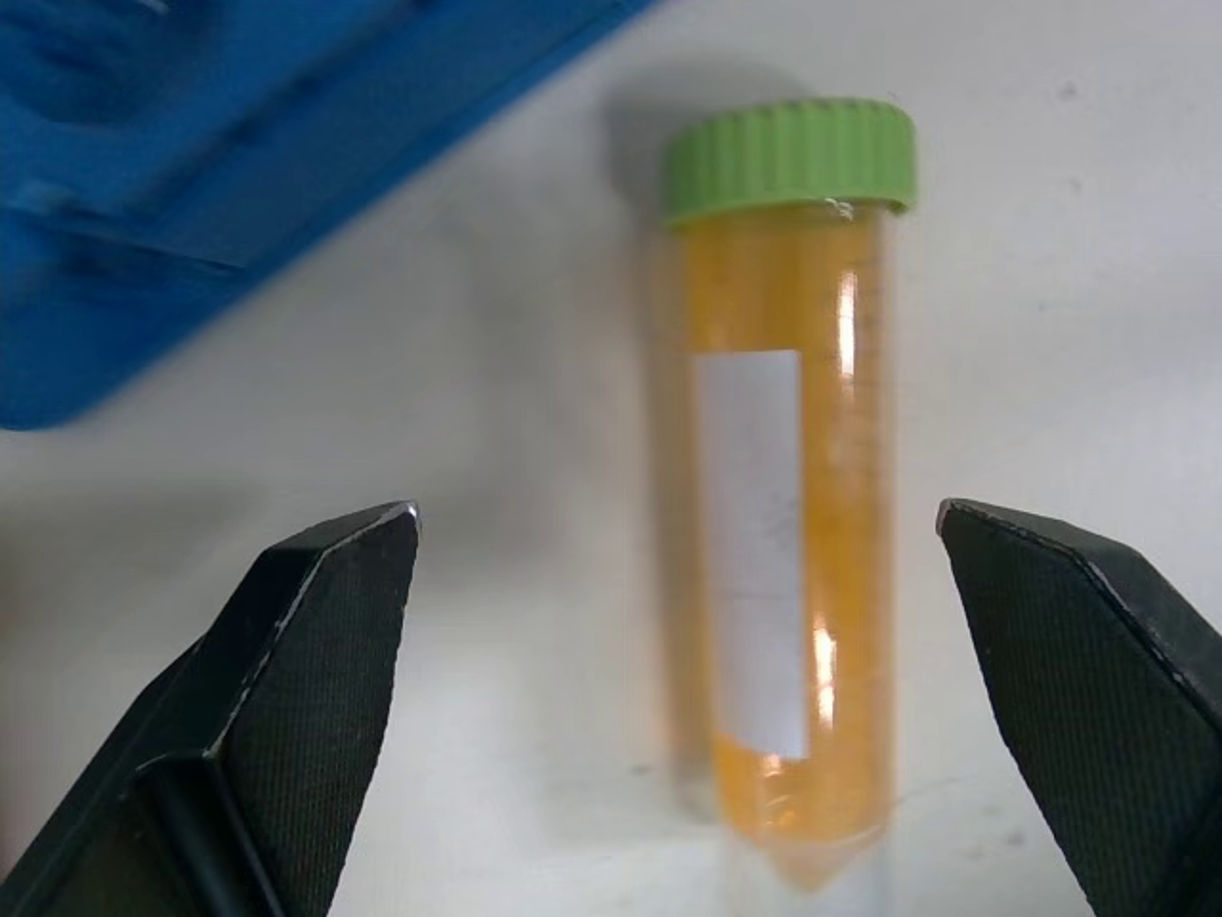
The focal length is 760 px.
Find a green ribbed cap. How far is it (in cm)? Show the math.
Pixel: (816, 148)
Edges: (665, 166), (913, 151)
Apparent size = √((913 − 665)² + (166 − 151)²) = 248 px
Real size ≈ 3.7 cm
Depth = focal length × real size ÷ apparent size = 760 × 3.7 ÷ 248 = 11.3 cm
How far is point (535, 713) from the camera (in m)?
0.144
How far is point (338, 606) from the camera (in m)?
0.077
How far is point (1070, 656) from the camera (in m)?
0.074
